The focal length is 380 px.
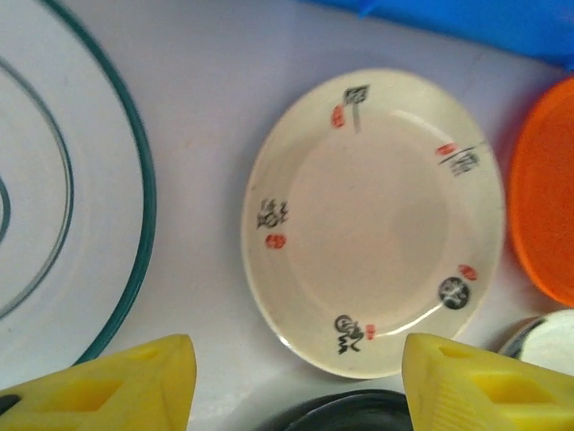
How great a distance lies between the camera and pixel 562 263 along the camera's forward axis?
251mm

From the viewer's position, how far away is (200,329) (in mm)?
174

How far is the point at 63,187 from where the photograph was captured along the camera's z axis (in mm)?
145

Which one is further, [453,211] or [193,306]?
[453,211]

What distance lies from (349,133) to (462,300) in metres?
0.116

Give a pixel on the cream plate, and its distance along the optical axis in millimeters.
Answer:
[374,222], 204 millimeters

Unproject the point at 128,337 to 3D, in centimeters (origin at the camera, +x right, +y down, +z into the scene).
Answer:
(-6.8, 5.2, 16.3)

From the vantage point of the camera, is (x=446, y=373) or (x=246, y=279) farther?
(x=246, y=279)

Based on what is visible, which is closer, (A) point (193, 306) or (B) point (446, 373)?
(B) point (446, 373)

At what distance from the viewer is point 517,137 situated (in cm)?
23.9

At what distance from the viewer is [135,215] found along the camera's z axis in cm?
14.7

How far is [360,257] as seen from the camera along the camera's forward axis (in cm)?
20.2

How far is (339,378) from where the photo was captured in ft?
0.660

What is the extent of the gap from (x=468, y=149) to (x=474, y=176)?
0.057 feet

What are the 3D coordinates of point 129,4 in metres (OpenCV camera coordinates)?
(-0.066, -0.088, 0.157)

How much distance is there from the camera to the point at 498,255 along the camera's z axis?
8.70 inches

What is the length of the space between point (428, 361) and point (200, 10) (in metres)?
0.166

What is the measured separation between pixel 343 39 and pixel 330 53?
0.011 metres
